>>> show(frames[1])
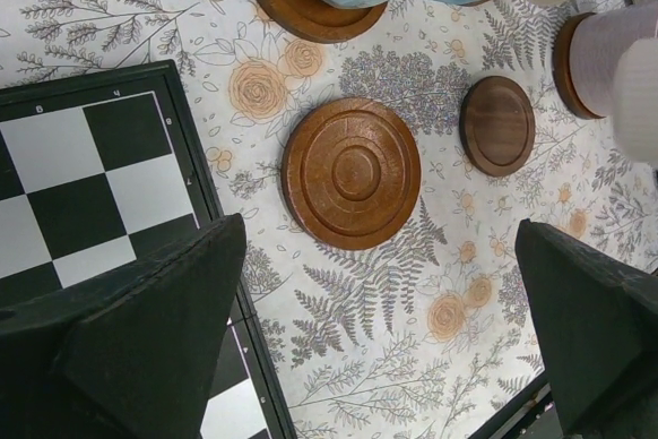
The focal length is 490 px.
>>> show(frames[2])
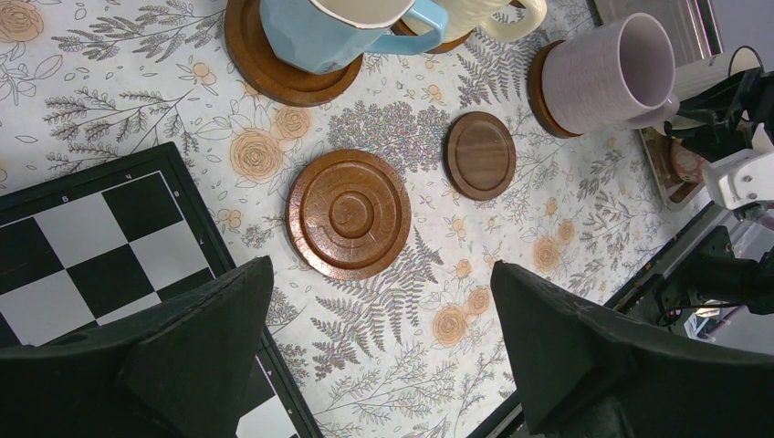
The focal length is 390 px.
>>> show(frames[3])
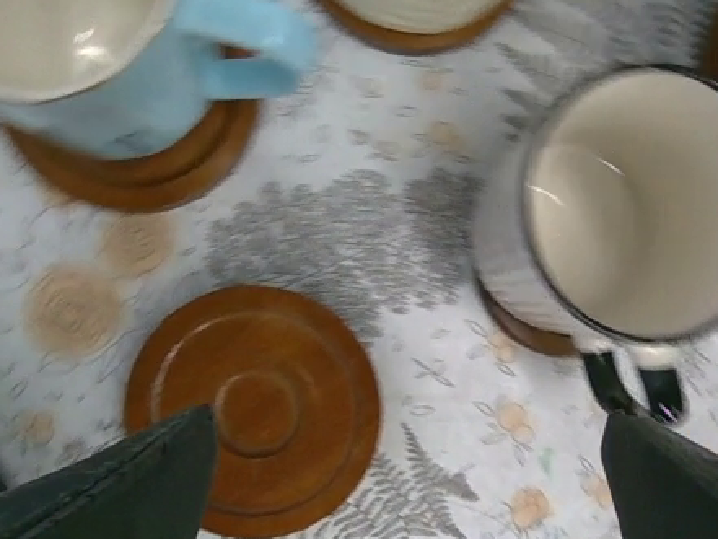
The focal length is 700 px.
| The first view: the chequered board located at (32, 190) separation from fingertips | 195 millimetres |
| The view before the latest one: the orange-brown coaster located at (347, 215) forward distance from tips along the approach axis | 137 millimetres |
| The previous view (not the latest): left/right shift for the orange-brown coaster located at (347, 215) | left: 33 millimetres |
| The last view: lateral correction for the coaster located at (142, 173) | left |
